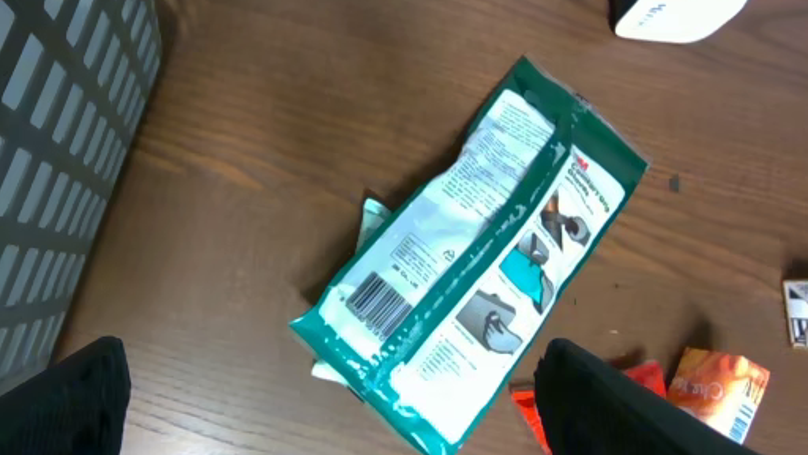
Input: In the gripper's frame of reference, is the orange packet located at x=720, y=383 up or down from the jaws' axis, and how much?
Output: It's 20.4 centimeters down in the gripper's frame.
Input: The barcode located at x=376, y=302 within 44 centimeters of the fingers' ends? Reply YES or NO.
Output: YES
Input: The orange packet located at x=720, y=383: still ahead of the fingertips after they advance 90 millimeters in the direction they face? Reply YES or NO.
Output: YES
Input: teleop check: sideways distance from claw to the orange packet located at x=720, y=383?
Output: From here, 27.1 centimeters right.
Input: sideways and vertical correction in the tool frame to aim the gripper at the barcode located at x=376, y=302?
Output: Move the gripper 3.1 centimeters right and 14.6 centimeters down.
